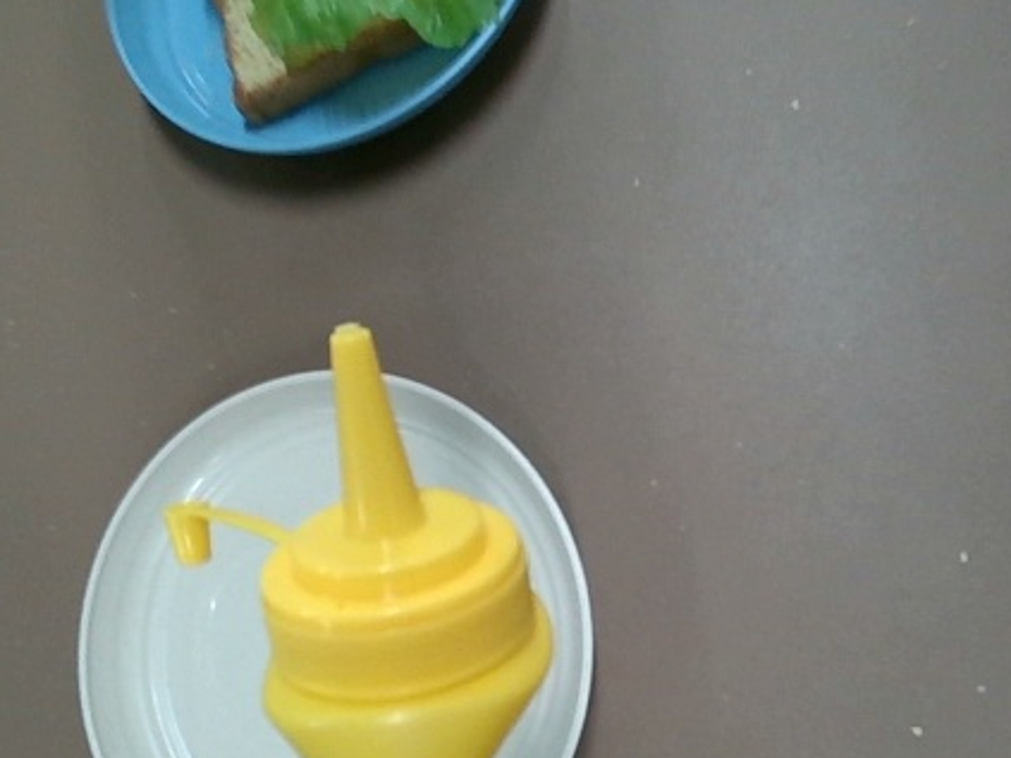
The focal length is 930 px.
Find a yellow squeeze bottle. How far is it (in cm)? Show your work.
Location: (405, 615)
Opposite edges: (272, 657), (510, 728)
Span in pixels = √((510 − 272)² + (728 − 657)²) = 248 px
True span ≈ 3.4 cm
Depth = focal length × true span / span in pixels = 930 × 3.4 / 248 = 12.8 cm
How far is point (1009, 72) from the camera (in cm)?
32.3
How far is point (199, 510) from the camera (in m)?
0.36
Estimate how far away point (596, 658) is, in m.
0.32
